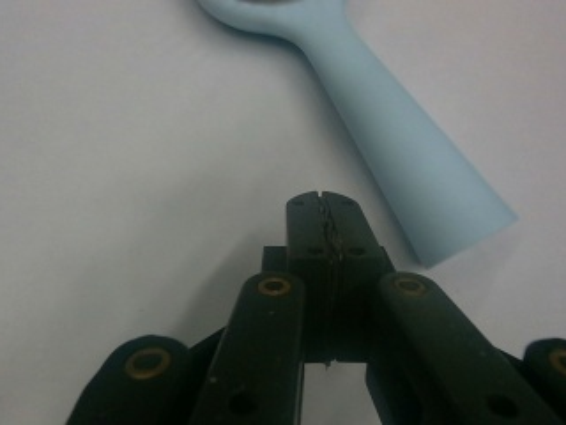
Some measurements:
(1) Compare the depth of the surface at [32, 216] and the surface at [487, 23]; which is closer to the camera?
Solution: The surface at [32, 216].
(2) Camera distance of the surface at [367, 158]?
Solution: About 5.5 inches from the camera.
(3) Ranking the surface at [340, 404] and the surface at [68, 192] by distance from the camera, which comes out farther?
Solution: The farther one is the surface at [68, 192].
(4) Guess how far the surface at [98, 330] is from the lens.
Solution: It's roughly 5.2 inches from the lens.
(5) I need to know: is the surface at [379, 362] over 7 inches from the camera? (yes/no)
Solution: no
